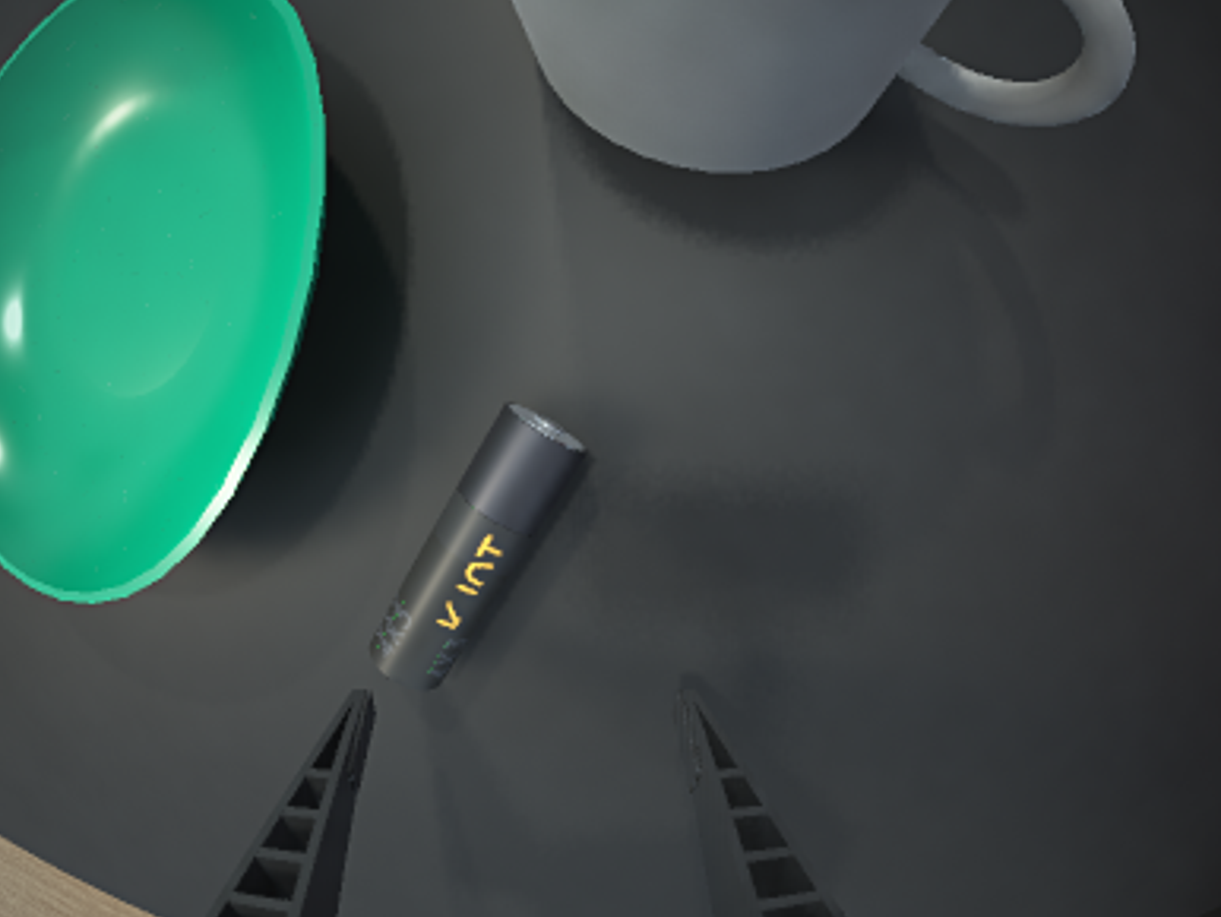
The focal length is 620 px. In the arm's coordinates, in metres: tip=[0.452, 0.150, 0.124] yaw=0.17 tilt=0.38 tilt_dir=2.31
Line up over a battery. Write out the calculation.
Battery: pixel (476, 545)
Going straight down, the gripper lands at: (546, 655)
Offset right in the image ≈ -0.011 m
Offset up in the image ≈ 0.034 m
Image right, in the arm's axes = (cos(yaw), sin(yaw)) = (cos(0.17), sin(0.17)) = (0.986, 0.169)
Image up, in the arm's axes = (-sin(yaw), cos(yaw)) = (-0.169, 0.986)
Move = offset right × image right + offset up × image up = -0.011 × (0.986, 0.169) + 0.034 × (-0.169, 0.986) = (-0.017, 0.032) m
Target = tip + move = (0.452, 0.150) + (-0.017, 0.032) = (0.435, 0.182) m
Length of the move = √((-0.017)² + 0.032²) = 0.036 m
Lined up before moving (within 0.02 m)? 0.036 ≥ 0.02, so no
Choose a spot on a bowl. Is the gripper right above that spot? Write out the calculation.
Bowl: pixel (124, 270)
Going straight down, the gripper lands at: (546, 655)
Offset right in the image ≈ -0.135 m
Offset up in the image ≈ 0.112 m
Image right, in the arm's axes = (cos(yaw), sin(yaw)) = (cos(0.17), sin(0.17)) = (0.986, 0.169)
Image up, in the arm's axes = (-sin(yaw), cos(yaw)) = (-0.169, 0.986)
Move = offset right × image right + offset up × image up = -0.135 × (0.986, 0.169) + 0.112 × (-0.169, 0.986) = (-0.152, 0.088) m
Target = tip + move = (0.452, 0.150) + (-0.152, 0.088) = (0.300, 0.238) m
Length of the move = √((-0.152)² + 0.088²) = 0.176 m
Lined up (within 0.02 m)? 0.176 ≥ 0.02, so no
